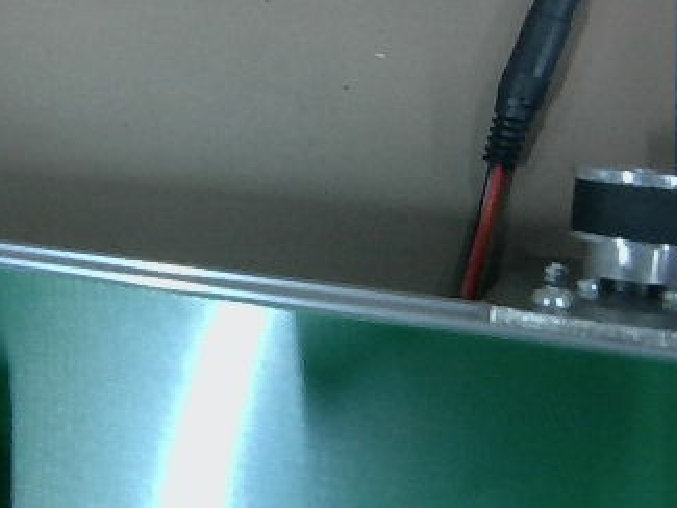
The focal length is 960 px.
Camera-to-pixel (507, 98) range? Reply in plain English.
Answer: 22.4 cm or so.
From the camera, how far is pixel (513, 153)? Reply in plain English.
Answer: Approximately 22.7 cm.
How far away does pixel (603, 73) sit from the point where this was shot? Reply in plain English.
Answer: It's about 22.4 cm away.
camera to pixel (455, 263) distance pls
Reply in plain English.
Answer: Around 23.9 cm.
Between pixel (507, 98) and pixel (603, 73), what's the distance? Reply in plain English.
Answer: Close to 2.3 cm.
